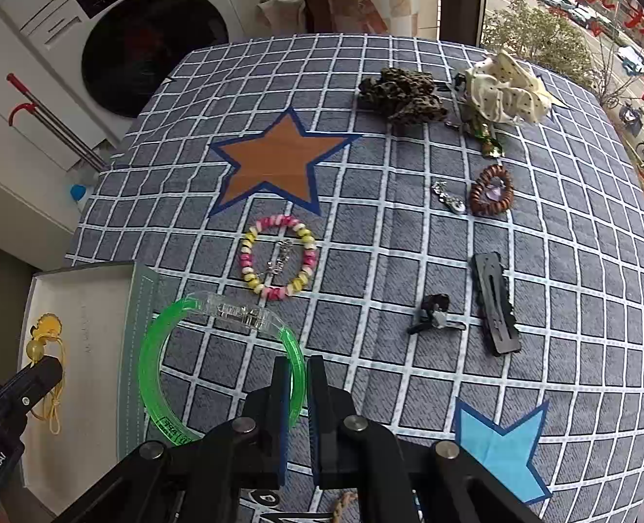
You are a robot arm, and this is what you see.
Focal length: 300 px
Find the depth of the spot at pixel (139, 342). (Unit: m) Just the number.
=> 0.215
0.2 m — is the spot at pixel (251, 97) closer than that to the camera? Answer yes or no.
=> No
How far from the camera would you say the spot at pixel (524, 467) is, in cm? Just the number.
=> 14.8
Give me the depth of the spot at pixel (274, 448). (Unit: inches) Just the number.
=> 2.5
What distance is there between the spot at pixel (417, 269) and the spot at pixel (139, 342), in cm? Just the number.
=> 23.8
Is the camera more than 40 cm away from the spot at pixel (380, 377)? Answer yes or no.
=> No
